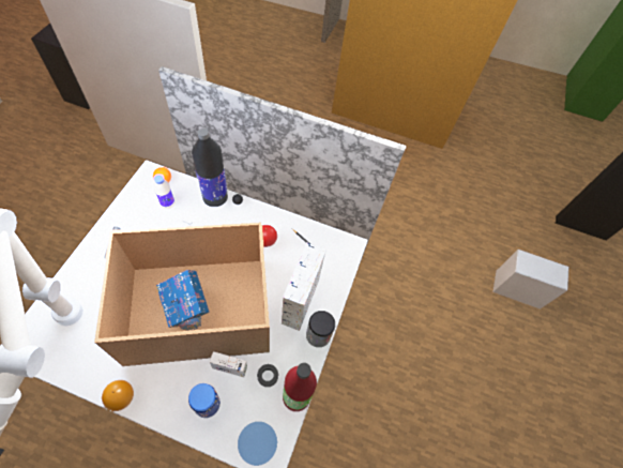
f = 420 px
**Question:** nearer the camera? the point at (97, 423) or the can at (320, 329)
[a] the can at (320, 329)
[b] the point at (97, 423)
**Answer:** [a] the can at (320, 329)

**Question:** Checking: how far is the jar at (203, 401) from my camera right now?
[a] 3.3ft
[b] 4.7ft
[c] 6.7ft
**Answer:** [a] 3.3ft

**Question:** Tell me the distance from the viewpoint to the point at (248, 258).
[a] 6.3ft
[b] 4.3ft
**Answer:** [b] 4.3ft

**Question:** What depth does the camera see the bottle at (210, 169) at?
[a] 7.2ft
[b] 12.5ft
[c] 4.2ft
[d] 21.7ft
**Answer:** [c] 4.2ft

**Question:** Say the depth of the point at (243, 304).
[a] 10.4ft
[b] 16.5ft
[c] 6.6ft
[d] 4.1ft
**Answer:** [d] 4.1ft

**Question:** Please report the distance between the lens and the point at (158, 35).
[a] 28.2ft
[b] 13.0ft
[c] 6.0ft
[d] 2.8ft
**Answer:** [c] 6.0ft

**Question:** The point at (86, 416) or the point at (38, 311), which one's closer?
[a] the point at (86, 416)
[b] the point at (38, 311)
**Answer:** [b] the point at (38, 311)

